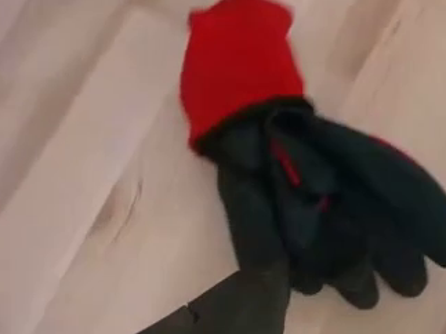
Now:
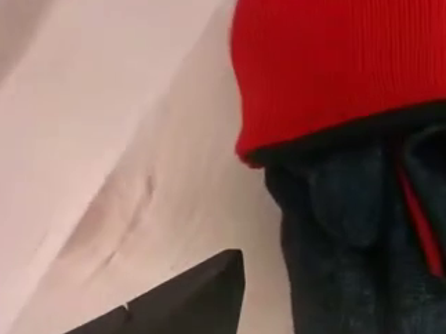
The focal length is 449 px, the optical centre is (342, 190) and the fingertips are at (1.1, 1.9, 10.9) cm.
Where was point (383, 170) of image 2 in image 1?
[258, 134]
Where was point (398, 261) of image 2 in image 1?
[278, 183]
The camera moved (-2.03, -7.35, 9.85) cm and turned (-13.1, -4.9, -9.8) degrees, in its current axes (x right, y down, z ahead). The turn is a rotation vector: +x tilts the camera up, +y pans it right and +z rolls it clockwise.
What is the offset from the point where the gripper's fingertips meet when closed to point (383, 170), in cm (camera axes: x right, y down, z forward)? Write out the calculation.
In image 1: (258, 134)
Lens distortion: small
Without the rotation = (258, 134) rotated by (13.1, 4.9, 9.8) degrees = (314, 15)
Parallax in y = 15 − 170 = -155 px
Pixels from centre = 15 − 190 = -175 px
Depth = (focal length × move down − pixels from centre × move ahead) / parallax = (449 × (-7.35) − (-175) × 9.85) / (-155) = (-3300.15 − (-1723.75)) / (-155) = -1576.4 / (-155) = 10.2 cm
Right of the camera = (x − centre x) × depth / focal length = (383 − 342) × 10.2 / 449 = 0.9 cm
Down from the camera = (y − centre y) × depth / focal length = (170 − 190) × 10.2 / 449 = -0.5 cm
Offset = (right, down, depth) − fingertips = (0.9, -0.5, 10.2) − (1.1, 1.9, 10.9) = (-0.2, -2.4, -0.7) cm
Between the fingers? no
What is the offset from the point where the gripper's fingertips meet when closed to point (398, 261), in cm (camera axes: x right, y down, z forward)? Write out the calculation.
In image 1: (278, 183)
Lens distortion: small
Without the rotation = (278, 183) rotated by (13.1, 4.9, 9.8) degrees = (326, 71)
Parallax in y = 71 − 261 = -190 px
Pixels from centre = 71 − 190 = -119 px
Depth = (focal length × move down − pixels from centre × move ahead) / parallax = (449 × (-7.35) − (-119) × 9.85) / (-190) = (-3300.15 − (-1172.15)) / (-190) = -2128 / (-190) = 11.2 cm
Right of the camera = (x − centre x) × depth / focal length = (398 − 342) × 11.2 / 449 = 1.4 cm
Down from the camera = (y − centre y) × depth / focal length = (261 − 190) × 11.2 / 449 = 1.8 cm
Offset = (right, down, depth) − fingertips = (1.4, 1.8, 11.2) − (1.1, 1.9, 10.9) = (0.3, -0.1, 0.3) cm
Between the fingers? yes
